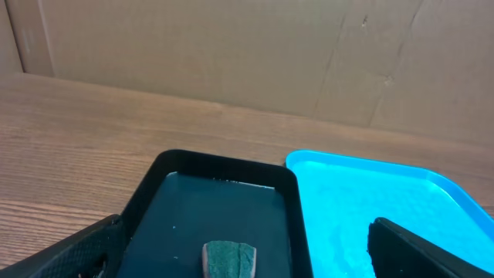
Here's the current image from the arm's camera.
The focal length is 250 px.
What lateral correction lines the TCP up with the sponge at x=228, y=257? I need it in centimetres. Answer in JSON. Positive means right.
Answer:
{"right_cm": -1.8}
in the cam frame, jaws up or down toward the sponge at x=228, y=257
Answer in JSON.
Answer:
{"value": "down"}
